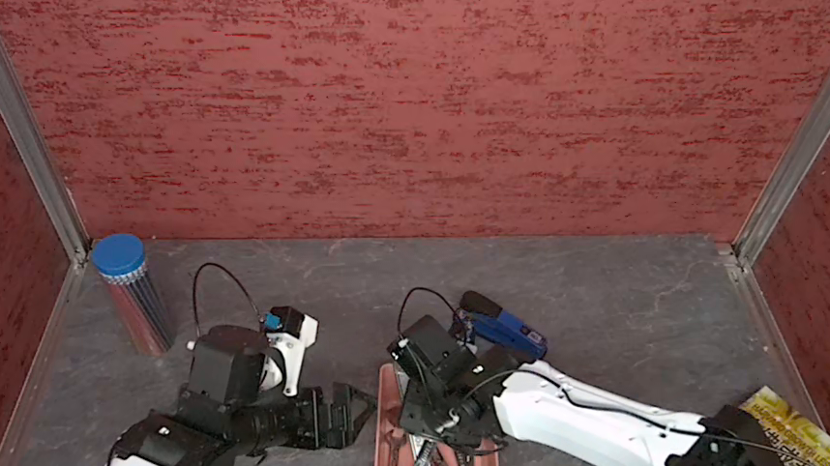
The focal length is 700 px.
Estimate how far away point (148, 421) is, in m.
0.60
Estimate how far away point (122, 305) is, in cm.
98.3
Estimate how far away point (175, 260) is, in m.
1.22
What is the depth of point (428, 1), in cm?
92.2
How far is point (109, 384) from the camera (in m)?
1.05
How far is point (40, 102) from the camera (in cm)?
105.3
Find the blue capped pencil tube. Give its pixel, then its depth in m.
(119, 260), 0.937 m
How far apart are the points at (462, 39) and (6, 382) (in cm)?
83.6
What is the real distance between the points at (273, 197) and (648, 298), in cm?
65.3
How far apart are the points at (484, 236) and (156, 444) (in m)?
0.81
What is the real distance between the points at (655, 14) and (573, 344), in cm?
48.3
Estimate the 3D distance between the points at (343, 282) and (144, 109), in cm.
41.1
